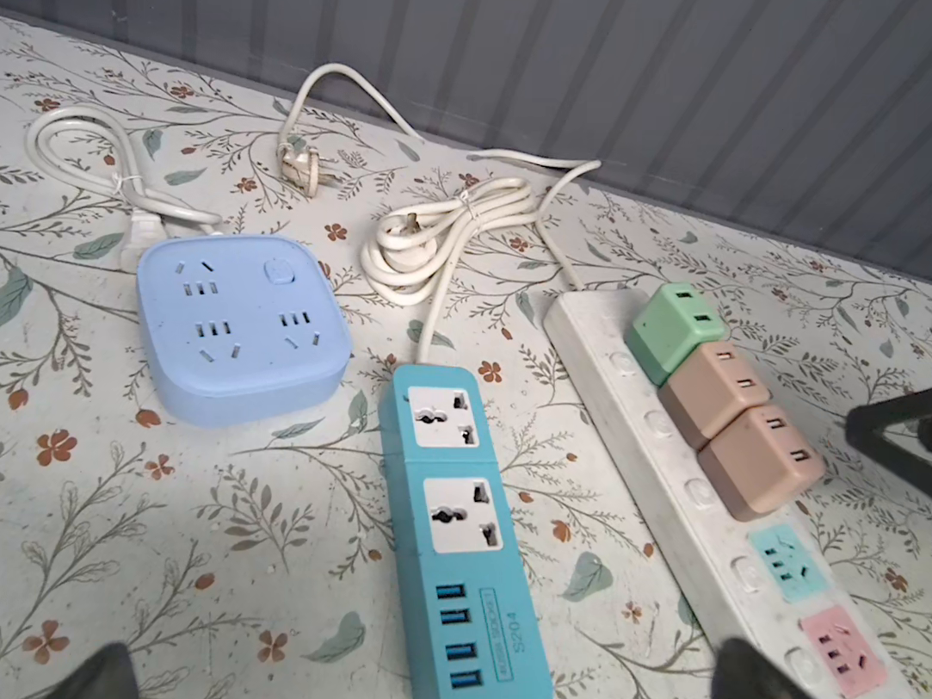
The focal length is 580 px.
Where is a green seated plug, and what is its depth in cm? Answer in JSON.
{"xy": [676, 324], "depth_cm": 33.7}
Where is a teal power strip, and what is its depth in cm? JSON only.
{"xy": [482, 682], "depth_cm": 22.6}
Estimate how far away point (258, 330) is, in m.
0.294
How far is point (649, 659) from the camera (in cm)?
28.3
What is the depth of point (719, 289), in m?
0.505
